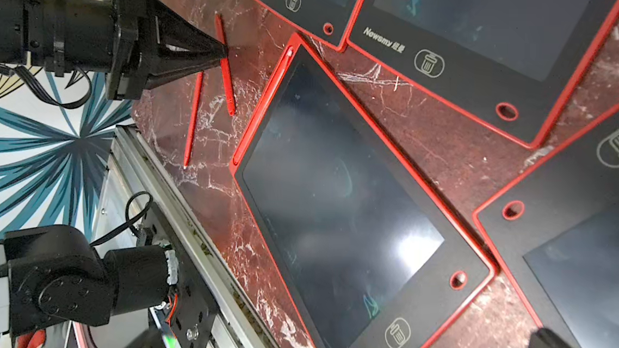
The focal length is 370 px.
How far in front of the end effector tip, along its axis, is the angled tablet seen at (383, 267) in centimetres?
10.8 cm
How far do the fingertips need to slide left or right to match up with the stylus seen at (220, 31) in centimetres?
13.6 cm left
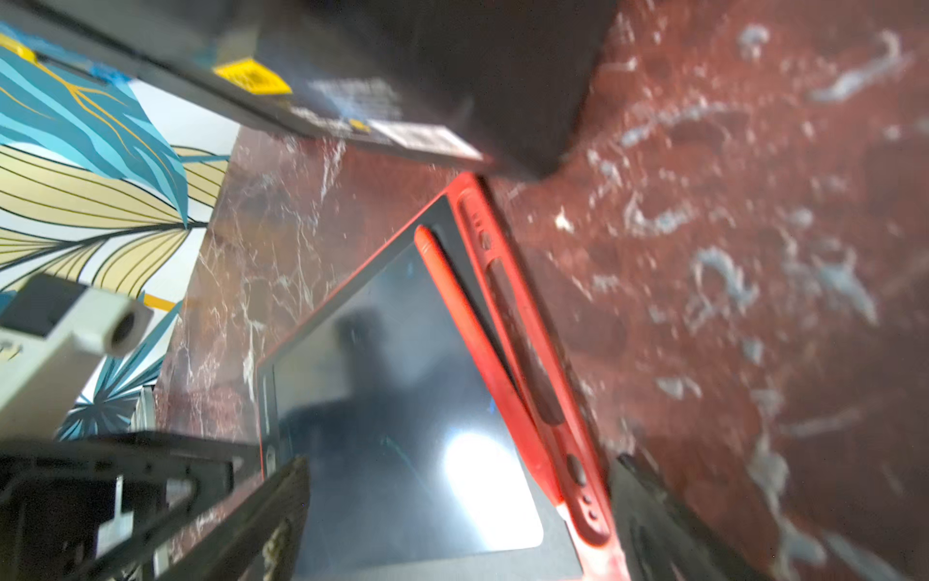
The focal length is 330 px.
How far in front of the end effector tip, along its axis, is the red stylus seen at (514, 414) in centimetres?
2.0 cm
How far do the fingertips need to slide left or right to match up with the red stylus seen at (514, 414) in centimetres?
1.9 cm right
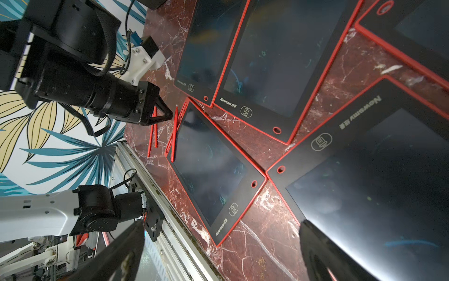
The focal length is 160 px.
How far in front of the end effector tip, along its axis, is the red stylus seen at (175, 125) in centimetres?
25.8 cm
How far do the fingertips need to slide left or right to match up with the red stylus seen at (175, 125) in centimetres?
10.2 cm left
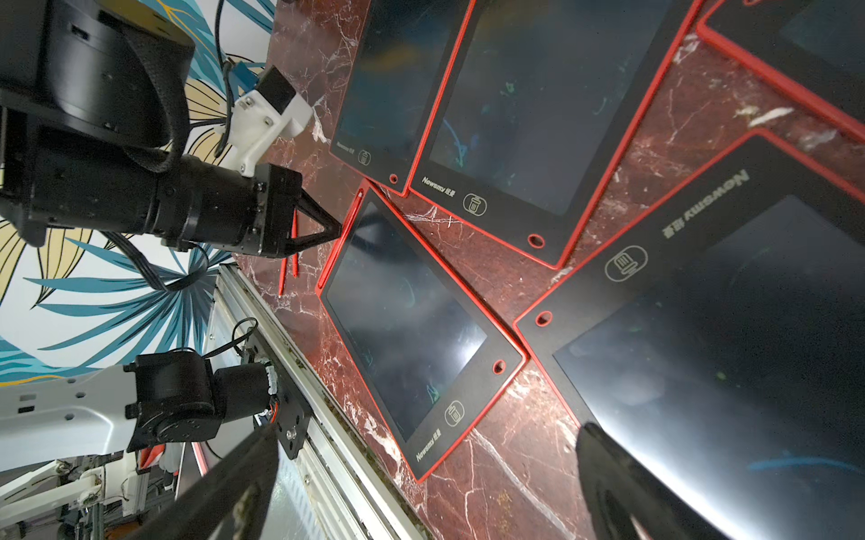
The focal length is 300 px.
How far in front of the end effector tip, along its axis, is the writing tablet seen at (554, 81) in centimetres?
15.3 cm
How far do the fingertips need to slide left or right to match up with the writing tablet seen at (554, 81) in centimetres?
7.8 cm right
